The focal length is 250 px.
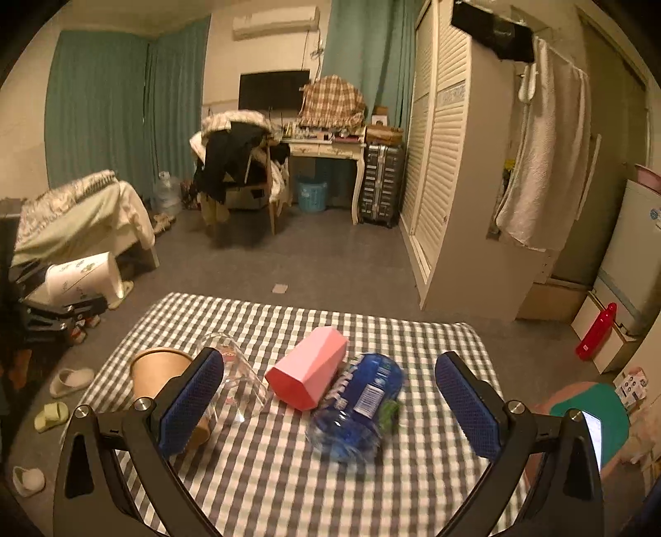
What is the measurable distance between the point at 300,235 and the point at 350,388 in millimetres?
1793

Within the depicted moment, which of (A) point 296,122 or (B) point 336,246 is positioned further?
(A) point 296,122

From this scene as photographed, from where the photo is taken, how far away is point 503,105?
661 millimetres

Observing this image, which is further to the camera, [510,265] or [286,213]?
[286,213]

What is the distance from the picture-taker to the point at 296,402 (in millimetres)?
257

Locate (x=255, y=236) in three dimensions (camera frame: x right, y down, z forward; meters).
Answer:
(-0.572, -0.316, 1.886)

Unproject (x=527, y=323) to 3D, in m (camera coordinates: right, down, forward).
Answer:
(1.181, 0.276, 1.170)

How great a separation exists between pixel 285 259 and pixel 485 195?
1216 mm

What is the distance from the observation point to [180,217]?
221.0 cm

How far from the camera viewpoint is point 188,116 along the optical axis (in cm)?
227.0

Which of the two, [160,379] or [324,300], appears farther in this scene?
[324,300]

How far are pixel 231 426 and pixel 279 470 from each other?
0.075 meters

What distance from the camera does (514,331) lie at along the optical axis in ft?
3.679

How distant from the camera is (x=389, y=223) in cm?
219.3

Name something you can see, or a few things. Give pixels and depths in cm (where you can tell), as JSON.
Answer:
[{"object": "blue bottle", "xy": [355, 409], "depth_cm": 20.7}, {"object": "clear glass", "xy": [236, 372]}, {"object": "pink cup", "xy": [310, 372], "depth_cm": 24.9}, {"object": "brown cup", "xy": [159, 368], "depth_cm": 20.3}]

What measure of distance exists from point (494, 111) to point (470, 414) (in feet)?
3.653

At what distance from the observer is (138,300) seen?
44.51 inches

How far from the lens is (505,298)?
112.2 cm
